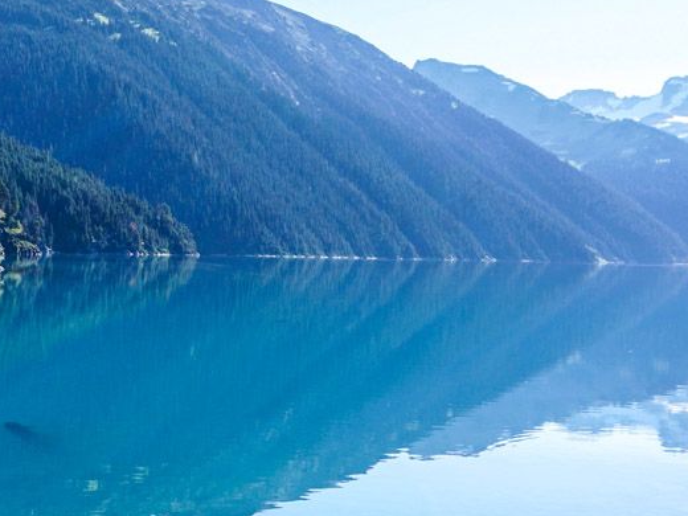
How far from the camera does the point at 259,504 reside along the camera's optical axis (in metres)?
27.1

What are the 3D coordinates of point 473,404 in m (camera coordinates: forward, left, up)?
(46.60, -5.58, -6.38)

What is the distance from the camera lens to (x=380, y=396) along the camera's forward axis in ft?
158

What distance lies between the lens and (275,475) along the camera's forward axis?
30.8m

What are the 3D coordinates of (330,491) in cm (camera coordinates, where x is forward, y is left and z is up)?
(2912, 44, -643)

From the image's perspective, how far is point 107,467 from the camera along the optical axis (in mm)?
30385

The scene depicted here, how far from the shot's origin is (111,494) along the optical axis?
27142mm

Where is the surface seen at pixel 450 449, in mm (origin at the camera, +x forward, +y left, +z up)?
(36120, -3552, -6475)

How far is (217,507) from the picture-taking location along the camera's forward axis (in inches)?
1049

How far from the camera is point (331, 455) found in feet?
112

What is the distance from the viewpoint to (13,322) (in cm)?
7365

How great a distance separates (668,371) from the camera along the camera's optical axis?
6187 centimetres
